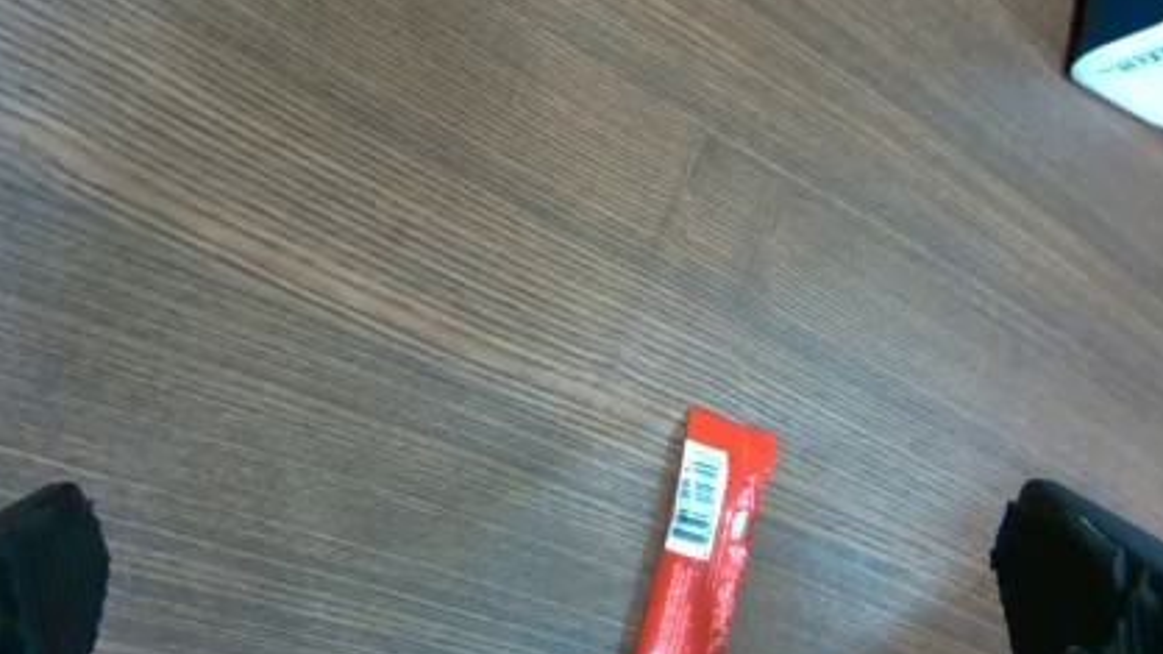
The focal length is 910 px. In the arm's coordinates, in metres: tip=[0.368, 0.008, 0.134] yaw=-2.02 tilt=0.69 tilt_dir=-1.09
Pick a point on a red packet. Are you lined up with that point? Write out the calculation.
Red packet: pixel (730, 452)
Spot straight below the gripper: (292, 390)
Error right in the image ≈ 0.135 m
Error up in the image ≈ -0.025 m
Image right, in the arm's axes = (cos(yaw), sin(yaw)) = (cos(-2.02), sin(-2.02)) = (-0.434, -0.901)
Image up, in the arm's axes = (-sin(yaw), cos(yaw)) = (0.901, -0.434)
Move = error right × image right + error up × image up = 0.135 × (-0.434, -0.901) + (-0.025) × (0.901, -0.434) = (-0.081, -0.111) m
Goal = tip + move = (0.368, 0.008) + (-0.081, -0.111) = (0.287, -0.103) m
Length of the move = √((-0.081)² + (-0.111)²) = 0.137 m
Lined up (within 0.02 m)? 0.137 ≥ 0.02, so no
